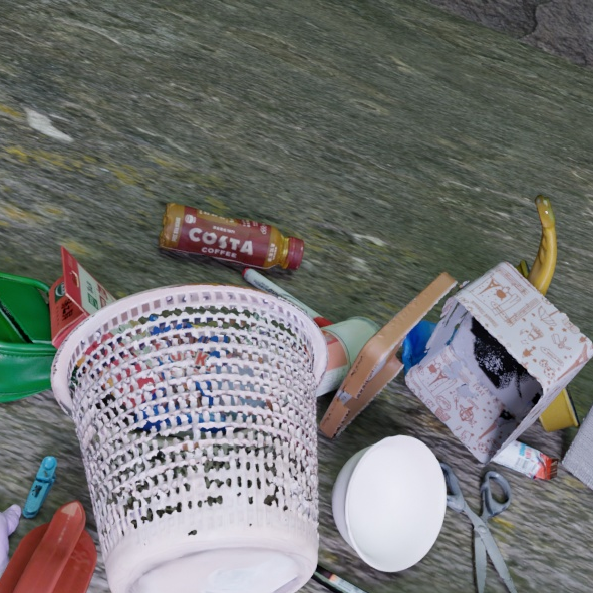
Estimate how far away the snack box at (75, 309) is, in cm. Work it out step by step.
Edges: (61, 246), (66, 410)
Physical size parallel to the image plane ≈ 15.3 cm
Apparent size = √((66 − 61)² + (410 − 246)²) = 164 px
Focal length ≈ 920 px
Distance = focal length × physical size / apparent size = 920 × 15.3 / 164 = 85.8 cm
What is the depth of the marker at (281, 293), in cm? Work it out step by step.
Edges: (242, 270), (327, 326)
Physical size parallel to the image plane ≈ 12.1 cm
Apparent size = √((327 − 242)² + (326 − 270)²) = 102 px
Distance = focal length × physical size / apparent size = 920 × 12.1 / 102 = 109.1 cm
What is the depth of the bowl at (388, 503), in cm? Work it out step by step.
Edges: (388, 436), (388, 572)
Physical size parallel to the image plane ≈ 12.1 cm
Apparent size = 572 − 436 = 136 px
Distance = focal length × physical size / apparent size = 920 × 12.1 / 136 = 81.9 cm
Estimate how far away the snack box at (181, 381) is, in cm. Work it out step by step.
Edges: (181, 310), (181, 440)
Physical size parallel to the image plane ≈ 13.0 cm
Apparent size = 440 − 310 = 130 px
Distance = focal length × physical size / apparent size = 920 × 13.0 / 130 = 92.0 cm
